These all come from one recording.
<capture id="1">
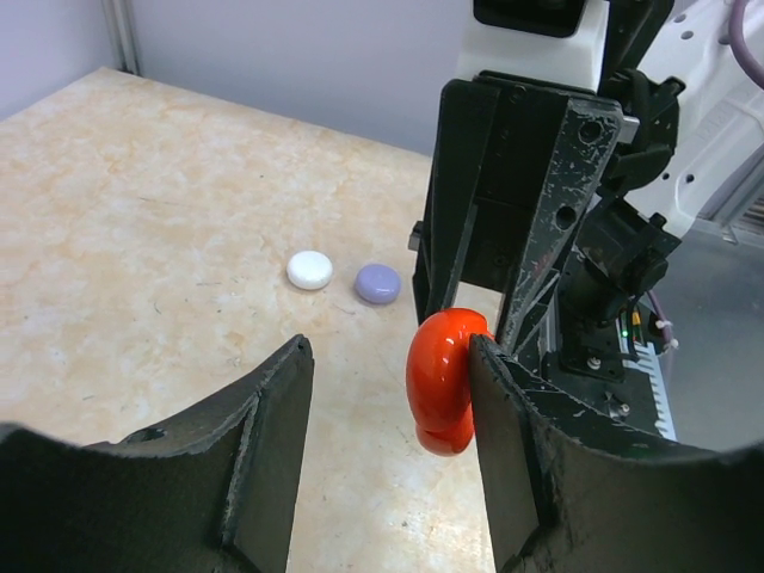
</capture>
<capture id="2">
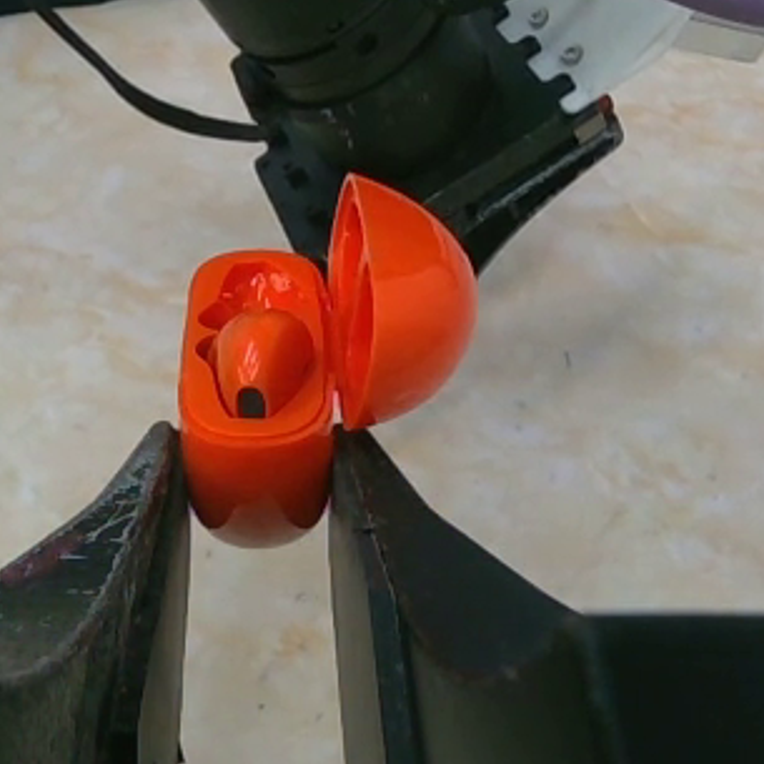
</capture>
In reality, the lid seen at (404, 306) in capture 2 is 0.8 inches wide.
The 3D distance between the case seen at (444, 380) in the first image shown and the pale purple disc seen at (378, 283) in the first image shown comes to 14.0 inches.
